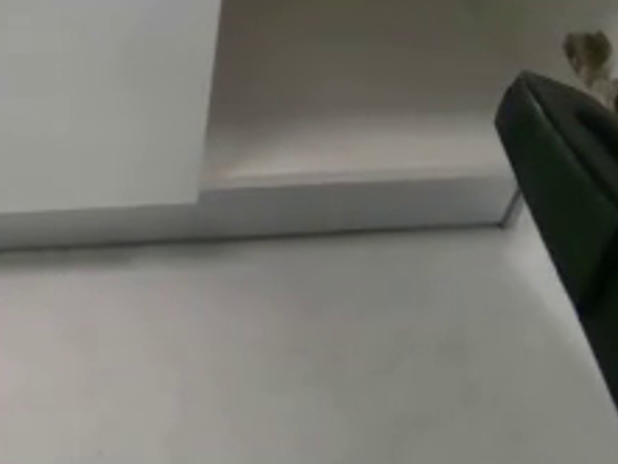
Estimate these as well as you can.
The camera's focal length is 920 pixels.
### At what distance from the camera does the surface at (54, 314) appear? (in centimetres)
88.4 centimetres

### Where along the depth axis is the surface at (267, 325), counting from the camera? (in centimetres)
92.9 centimetres

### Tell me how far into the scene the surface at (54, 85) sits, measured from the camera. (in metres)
0.733 metres

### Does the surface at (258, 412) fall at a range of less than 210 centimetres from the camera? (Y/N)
Y

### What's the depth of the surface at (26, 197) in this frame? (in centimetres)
81.1 centimetres

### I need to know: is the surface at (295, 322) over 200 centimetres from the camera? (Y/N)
N

